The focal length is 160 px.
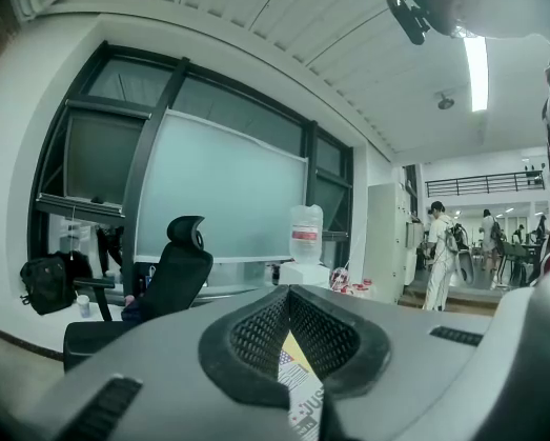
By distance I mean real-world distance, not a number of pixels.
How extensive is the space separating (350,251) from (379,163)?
5.313ft

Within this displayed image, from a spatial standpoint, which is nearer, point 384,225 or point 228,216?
point 228,216

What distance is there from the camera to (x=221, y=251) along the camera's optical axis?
1384 mm

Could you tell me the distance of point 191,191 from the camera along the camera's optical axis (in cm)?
122.7

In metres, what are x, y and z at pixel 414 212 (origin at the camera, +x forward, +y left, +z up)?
(5.218, -5.728, 0.274)

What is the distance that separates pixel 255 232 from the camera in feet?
5.116

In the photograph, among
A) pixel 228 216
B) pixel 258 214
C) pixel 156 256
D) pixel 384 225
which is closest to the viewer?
pixel 156 256

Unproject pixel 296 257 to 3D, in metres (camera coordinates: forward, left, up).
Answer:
(1.209, -0.161, -0.285)

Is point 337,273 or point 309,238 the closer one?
point 309,238

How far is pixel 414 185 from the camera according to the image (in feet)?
16.878

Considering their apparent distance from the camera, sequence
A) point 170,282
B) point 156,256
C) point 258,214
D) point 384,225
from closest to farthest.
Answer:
point 170,282 < point 156,256 < point 258,214 < point 384,225

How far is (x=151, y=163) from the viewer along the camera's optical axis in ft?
3.397

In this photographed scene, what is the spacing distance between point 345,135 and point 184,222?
234.4 cm

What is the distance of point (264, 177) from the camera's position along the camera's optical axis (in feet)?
5.221

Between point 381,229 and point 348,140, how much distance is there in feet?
4.714

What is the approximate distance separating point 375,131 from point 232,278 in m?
3.009

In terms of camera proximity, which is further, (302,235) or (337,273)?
(337,273)

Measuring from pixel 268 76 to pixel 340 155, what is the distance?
169.9 centimetres

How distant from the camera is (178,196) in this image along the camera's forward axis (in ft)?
3.842

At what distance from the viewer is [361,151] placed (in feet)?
7.234

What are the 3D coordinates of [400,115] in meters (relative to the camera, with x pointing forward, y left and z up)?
(1.617, -1.777, 1.487)

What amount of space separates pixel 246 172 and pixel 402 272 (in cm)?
253.4

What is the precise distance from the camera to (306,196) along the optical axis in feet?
5.980
